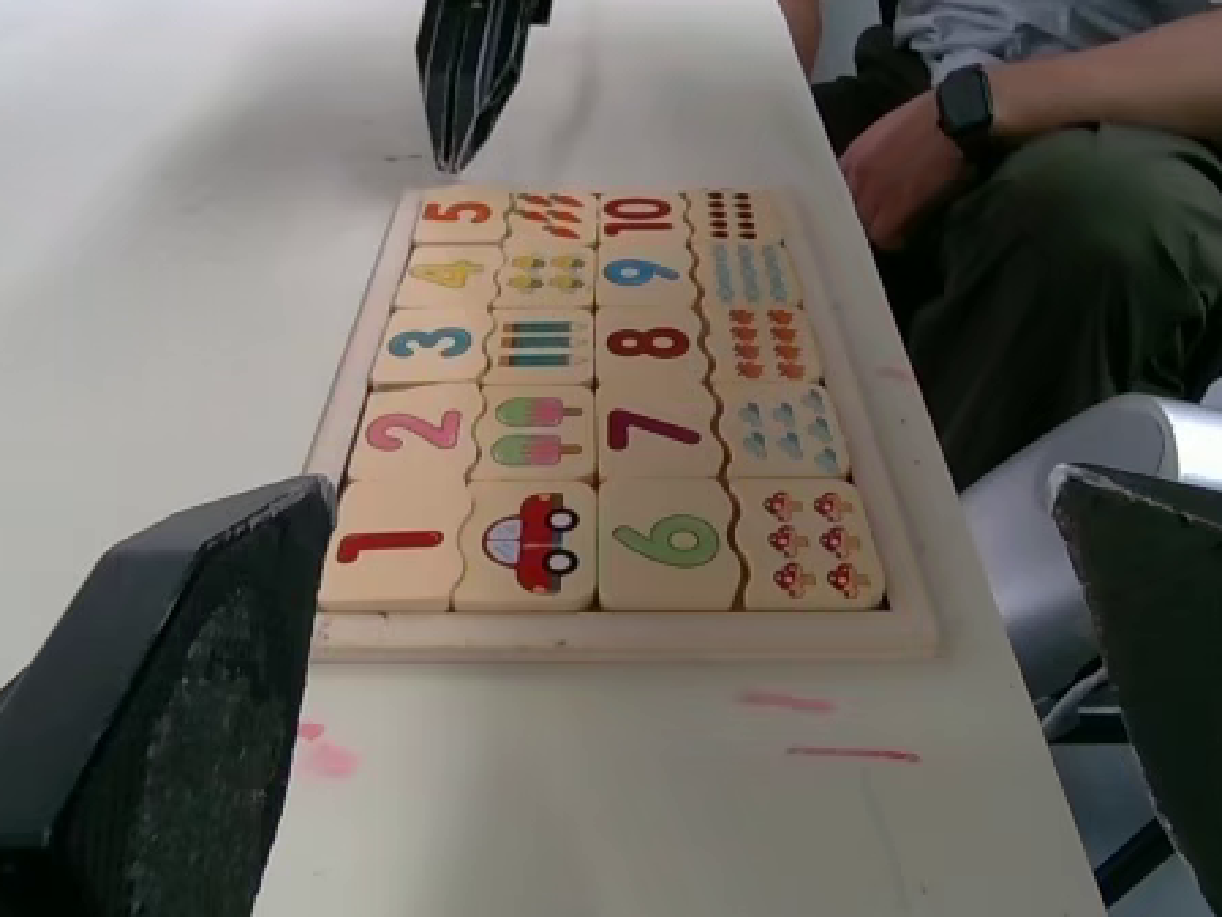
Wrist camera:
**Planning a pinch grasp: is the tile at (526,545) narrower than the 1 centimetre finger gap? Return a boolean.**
False

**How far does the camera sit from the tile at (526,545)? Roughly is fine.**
Its depth is about 22 centimetres.

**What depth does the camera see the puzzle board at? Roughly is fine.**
Maybe 24 centimetres.

